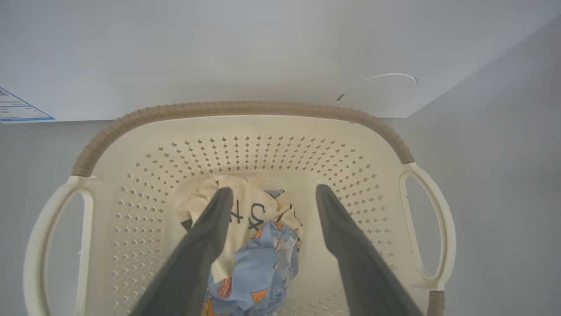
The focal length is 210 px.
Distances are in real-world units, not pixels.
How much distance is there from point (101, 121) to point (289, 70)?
290mm

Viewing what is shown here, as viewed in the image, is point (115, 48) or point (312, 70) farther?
point (312, 70)

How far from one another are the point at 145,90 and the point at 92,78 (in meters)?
0.05

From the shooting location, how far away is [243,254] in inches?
7.80

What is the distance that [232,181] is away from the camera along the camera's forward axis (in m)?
0.27

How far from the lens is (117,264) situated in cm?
17.7

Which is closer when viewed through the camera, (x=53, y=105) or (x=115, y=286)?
(x=115, y=286)

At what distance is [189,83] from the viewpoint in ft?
0.76

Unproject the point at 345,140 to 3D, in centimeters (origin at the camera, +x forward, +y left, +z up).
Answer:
(25.0, -7.3, 3.4)

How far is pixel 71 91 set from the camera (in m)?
0.22

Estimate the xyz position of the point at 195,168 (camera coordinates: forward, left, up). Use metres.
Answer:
(0.271, 0.110, 0.002)

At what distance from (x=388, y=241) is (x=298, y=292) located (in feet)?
0.43

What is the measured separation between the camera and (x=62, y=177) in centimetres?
29.0

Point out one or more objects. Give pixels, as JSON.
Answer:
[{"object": "blue label sticker", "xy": [17, 110]}]

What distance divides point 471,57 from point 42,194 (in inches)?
22.51

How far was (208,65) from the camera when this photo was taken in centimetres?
20.8

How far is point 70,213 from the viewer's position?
0.28m

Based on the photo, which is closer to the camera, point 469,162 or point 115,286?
point 115,286
